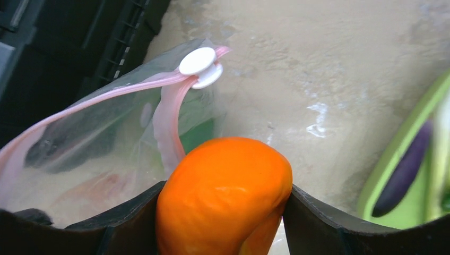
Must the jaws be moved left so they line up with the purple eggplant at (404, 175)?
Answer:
No
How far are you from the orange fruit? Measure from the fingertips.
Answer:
5.5 cm
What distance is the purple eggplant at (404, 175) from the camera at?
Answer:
33.4 cm
